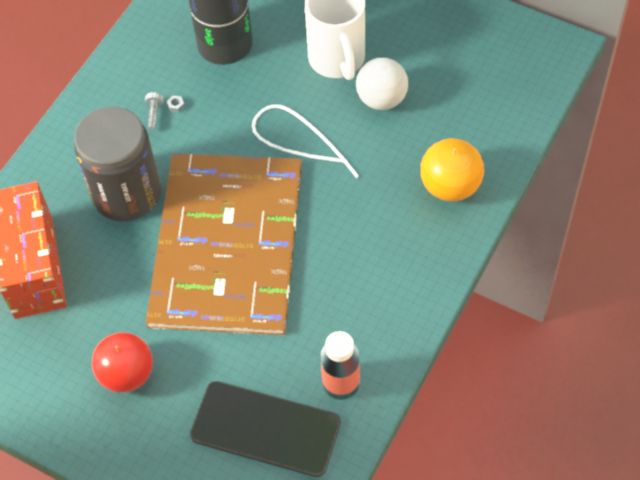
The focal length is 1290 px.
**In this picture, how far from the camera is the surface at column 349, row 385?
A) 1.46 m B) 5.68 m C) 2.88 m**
A

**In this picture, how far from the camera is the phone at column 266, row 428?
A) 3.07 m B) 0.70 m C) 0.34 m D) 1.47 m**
D

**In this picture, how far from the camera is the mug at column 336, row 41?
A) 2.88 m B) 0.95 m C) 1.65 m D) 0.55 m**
C

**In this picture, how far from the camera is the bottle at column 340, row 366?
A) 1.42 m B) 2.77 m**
A

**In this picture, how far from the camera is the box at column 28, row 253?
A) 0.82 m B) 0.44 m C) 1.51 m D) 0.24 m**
C

